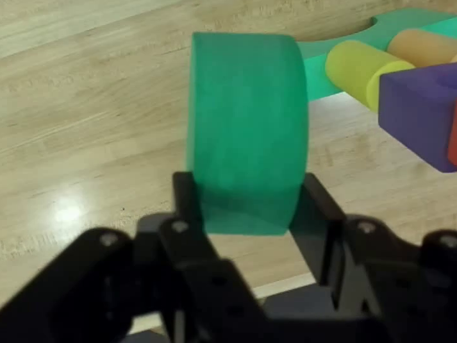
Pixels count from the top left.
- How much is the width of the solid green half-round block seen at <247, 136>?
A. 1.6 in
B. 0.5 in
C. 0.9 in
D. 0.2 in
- A.
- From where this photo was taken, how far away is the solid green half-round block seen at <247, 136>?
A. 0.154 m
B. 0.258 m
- A.
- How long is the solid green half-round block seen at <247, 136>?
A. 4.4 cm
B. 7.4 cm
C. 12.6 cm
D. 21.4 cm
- B.
